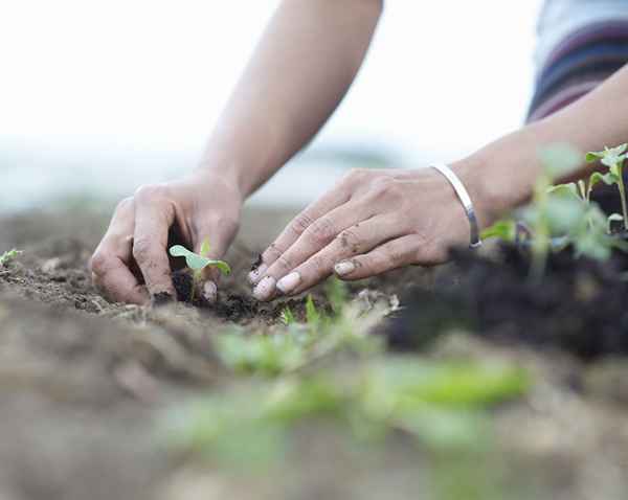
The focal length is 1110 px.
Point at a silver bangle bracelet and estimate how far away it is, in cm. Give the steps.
Position in the image: (463, 201)
Endpoints: (442, 163), (480, 245)
Apparent size = sqrt((480 - 442)^2 + (245 - 163)^2) = 90 px
Physical size ≈ 6.2 cm
Distance from the camera = focal length * physical size / apparent size = 1110 * 6.2 / 90 = 76.5 cm
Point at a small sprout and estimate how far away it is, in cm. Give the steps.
Position in the image: (199, 262)
Endpoints: (170, 248), (227, 274)
Apparent size = sqrt((227 - 170)^2 + (274 - 248)^2) = 63 px
Physical size ≈ 3.9 cm
Distance from the camera = focal length * physical size / apparent size = 1110 * 3.9 / 63 = 68.7 cm
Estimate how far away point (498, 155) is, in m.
0.78
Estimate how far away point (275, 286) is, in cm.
72.8
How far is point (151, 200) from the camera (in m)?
0.77
